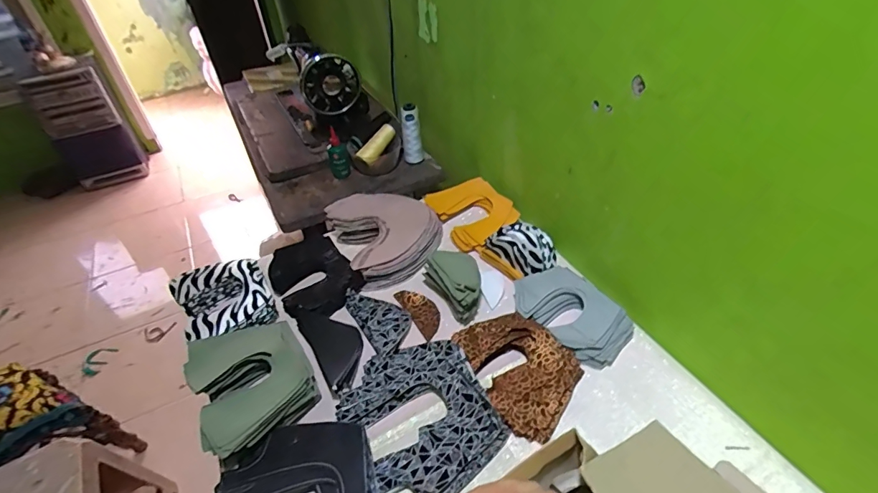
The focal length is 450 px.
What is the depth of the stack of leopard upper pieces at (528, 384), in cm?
63.1
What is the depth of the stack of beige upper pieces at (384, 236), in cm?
83.4
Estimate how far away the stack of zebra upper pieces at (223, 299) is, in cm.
73.9
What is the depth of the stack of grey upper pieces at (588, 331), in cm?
69.4
